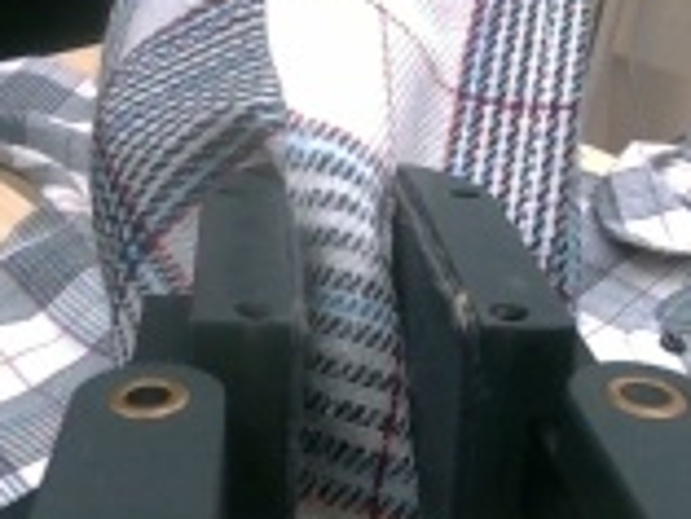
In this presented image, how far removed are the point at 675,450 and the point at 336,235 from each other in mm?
47

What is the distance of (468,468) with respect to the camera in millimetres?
82

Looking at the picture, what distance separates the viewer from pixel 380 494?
0.339 ft

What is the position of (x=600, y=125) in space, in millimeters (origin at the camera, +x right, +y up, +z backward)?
(508, 274, -1973)

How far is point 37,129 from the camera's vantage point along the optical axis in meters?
0.50

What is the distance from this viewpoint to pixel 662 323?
0.44 meters

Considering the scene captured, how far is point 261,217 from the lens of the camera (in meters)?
0.09

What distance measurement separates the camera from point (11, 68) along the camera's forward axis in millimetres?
578

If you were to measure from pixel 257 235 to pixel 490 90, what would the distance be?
0.06 m

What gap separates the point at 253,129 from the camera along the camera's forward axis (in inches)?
4.38

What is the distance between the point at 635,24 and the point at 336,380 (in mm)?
1810

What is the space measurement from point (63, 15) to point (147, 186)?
1557mm

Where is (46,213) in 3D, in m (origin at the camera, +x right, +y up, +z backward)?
(-0.144, 0.022, -0.447)

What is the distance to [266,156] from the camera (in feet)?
0.36

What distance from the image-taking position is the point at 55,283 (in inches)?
15.86

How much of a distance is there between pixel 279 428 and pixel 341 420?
25 millimetres

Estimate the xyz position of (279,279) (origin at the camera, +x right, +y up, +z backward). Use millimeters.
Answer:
(-6, -2, -83)
